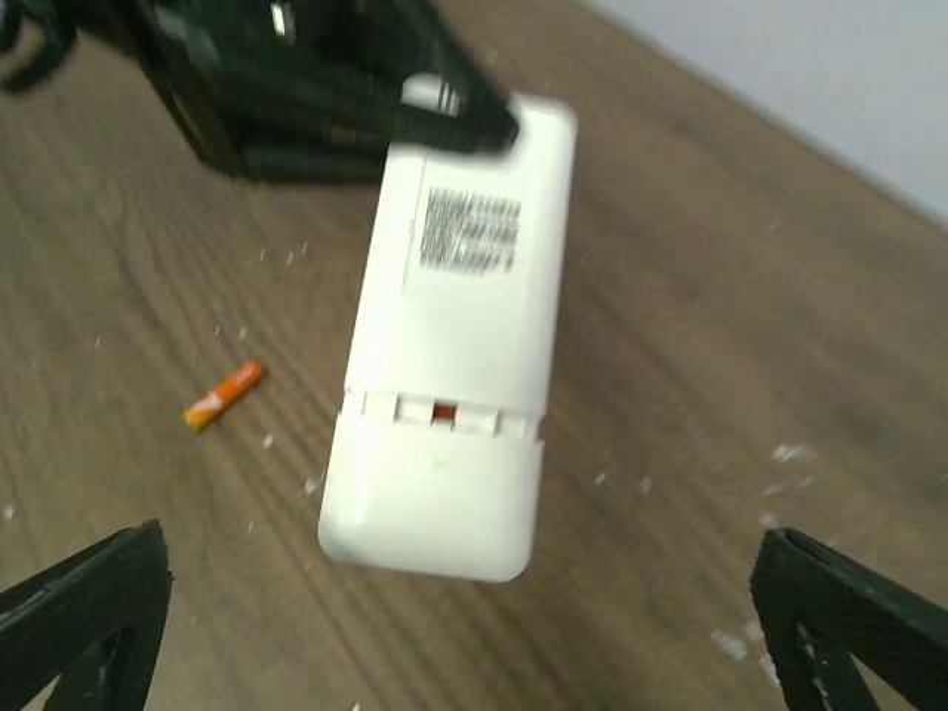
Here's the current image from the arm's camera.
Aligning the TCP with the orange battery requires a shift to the left.
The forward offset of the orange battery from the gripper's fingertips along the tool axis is 18.9 cm.
